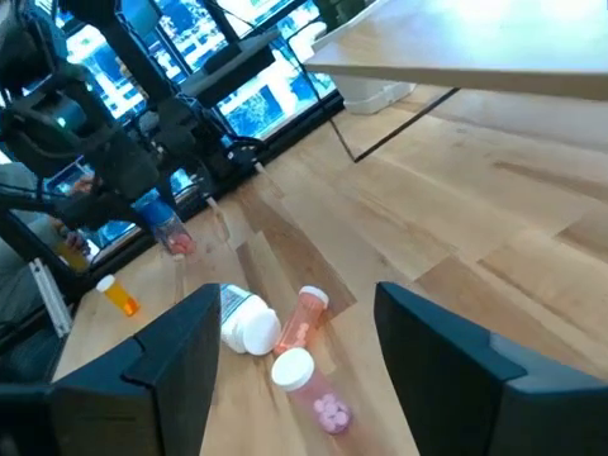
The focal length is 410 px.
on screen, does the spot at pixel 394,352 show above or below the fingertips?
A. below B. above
A
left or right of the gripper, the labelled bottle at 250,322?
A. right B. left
B
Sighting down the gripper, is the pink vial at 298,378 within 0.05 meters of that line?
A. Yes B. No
B
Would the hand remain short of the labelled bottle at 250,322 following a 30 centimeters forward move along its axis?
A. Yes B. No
B
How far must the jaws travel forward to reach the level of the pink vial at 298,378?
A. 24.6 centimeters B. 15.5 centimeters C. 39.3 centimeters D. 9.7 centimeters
D
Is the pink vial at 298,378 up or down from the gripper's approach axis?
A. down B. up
A
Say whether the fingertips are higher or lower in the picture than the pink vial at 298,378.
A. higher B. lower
A
